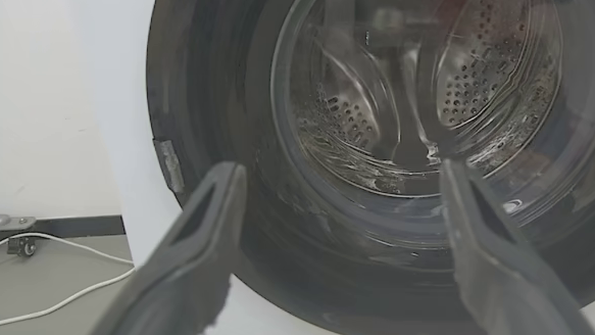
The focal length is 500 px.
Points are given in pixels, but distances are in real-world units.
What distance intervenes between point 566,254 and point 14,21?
3.444 feet

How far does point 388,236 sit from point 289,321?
141mm

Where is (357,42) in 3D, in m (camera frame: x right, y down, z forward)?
(0.055, -0.114, 0.451)

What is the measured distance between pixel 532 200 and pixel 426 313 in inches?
6.08

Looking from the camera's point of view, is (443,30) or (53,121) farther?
(53,121)

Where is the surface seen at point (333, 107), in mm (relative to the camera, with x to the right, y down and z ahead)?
(35, -58, 483)

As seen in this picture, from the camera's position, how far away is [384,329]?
1.647ft

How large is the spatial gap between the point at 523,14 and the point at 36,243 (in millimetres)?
1189

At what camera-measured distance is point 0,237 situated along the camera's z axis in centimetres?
123.9

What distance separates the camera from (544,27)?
0.428 metres

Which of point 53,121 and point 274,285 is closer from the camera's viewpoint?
point 274,285

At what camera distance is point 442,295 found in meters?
0.489

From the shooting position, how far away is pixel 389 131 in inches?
19.65

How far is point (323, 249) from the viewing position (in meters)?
0.485

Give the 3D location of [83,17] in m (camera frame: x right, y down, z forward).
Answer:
(-0.172, -0.121, 0.418)

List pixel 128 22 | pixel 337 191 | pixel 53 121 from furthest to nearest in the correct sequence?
pixel 53 121, pixel 337 191, pixel 128 22

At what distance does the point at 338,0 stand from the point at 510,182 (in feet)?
0.843

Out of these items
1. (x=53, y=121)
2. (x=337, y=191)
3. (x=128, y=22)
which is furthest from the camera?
(x=53, y=121)

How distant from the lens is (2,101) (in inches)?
43.45

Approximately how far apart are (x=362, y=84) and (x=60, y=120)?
848 mm

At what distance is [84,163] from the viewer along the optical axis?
3.798 feet

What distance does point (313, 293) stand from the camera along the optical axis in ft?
1.604

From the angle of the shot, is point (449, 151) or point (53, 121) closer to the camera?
point (449, 151)
